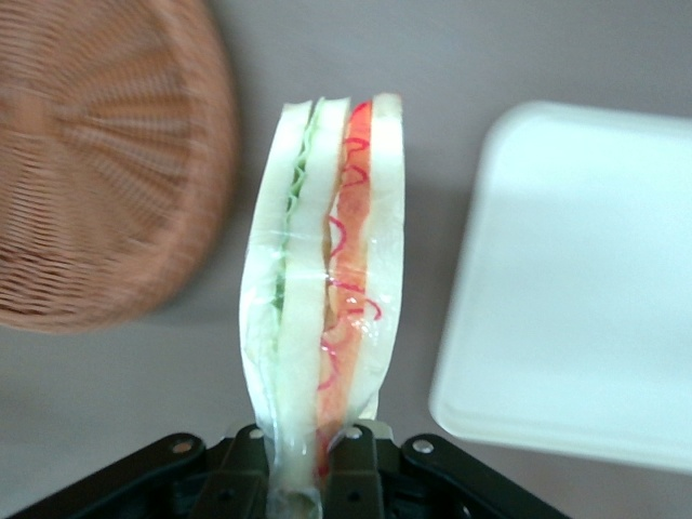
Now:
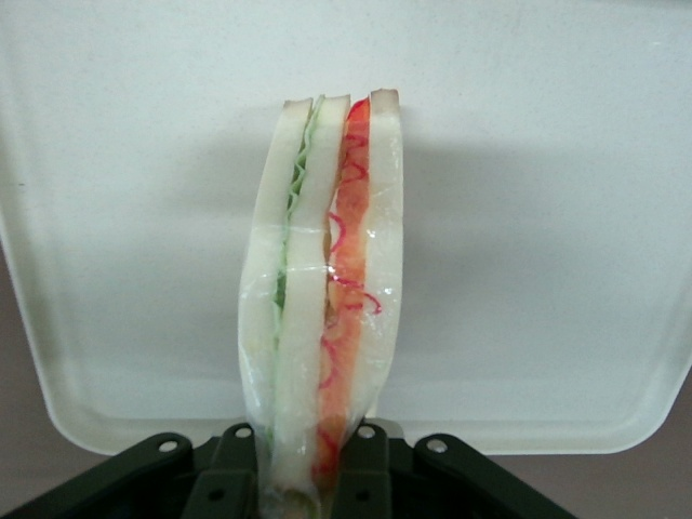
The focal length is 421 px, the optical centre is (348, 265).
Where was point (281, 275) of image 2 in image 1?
moved
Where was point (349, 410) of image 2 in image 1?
moved
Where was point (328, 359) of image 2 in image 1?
moved
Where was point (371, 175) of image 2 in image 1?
moved
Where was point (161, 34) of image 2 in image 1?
[595, 167]
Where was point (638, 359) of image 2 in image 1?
out of view
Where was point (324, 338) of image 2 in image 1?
moved
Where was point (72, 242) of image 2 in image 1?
[485, 286]
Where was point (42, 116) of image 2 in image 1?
[502, 208]
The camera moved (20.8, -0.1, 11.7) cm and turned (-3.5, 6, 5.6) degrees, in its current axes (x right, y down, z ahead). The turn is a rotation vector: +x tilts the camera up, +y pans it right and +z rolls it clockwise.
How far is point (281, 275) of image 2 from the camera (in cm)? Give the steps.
Match in image 1: it moved, so can't triangulate
Depth by eye ≈ 12.3 cm
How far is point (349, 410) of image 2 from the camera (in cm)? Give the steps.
Match in image 1: it moved, so can't triangulate
Depth by eye ≈ 11.6 cm
